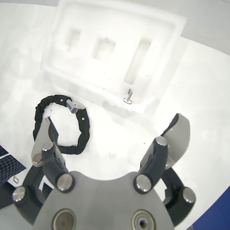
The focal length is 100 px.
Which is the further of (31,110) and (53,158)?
(31,110)

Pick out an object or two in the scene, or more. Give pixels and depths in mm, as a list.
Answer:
- key (129, 95): 232 mm

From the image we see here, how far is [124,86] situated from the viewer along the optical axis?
0.234 metres

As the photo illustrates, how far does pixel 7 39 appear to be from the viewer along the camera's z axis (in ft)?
1.082

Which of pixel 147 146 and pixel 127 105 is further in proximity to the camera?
pixel 147 146

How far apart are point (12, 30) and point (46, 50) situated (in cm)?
24.8

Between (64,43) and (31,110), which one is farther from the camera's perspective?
(31,110)

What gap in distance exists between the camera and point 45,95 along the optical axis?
1.059 ft

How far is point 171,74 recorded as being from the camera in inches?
9.43

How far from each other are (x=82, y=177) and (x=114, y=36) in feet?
0.873

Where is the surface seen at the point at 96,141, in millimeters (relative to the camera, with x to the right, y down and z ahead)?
(-58, 80, 311)

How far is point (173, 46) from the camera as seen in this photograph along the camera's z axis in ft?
0.632

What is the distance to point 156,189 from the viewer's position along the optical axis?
290 mm

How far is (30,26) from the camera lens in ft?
0.982

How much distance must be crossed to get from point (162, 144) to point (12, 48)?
55.7 centimetres

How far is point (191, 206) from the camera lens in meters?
0.067

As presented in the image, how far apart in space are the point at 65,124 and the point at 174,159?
32.0 centimetres

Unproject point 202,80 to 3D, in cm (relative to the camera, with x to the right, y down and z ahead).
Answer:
(19.2, -7.7, 22.7)
